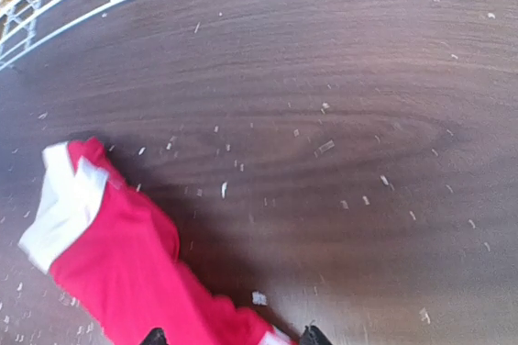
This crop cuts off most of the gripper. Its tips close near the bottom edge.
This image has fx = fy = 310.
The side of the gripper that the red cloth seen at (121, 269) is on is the left.
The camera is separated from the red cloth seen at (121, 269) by 17.9 centimetres.
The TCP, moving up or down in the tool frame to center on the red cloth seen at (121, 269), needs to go 3.7 centimetres down.
